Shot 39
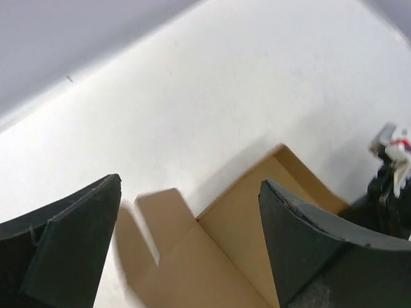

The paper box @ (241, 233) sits 48.4 cm from the camera.
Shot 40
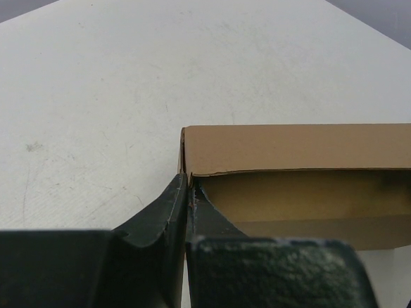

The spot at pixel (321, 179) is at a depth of 17.2 cm.
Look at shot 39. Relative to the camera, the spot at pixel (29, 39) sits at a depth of 40.4 cm.
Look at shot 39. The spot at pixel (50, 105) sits 50.9 cm from the camera.
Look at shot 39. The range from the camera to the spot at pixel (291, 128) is 53.8 cm.
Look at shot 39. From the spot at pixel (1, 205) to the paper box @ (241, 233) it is 41.6 cm.
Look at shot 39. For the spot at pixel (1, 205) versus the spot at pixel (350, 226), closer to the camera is the spot at pixel (350, 226).
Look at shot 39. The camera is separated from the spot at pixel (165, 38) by 56.2 cm.
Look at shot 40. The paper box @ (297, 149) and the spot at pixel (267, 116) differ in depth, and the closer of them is the paper box @ (297, 149).
